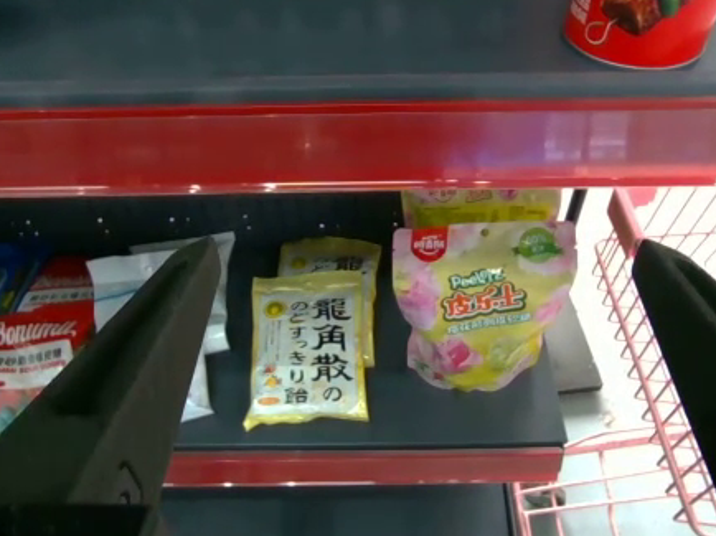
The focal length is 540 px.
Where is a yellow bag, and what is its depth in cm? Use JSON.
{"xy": [309, 376], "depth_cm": 61.5}
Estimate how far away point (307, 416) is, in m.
0.59
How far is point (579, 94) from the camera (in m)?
0.25
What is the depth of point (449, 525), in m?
0.92
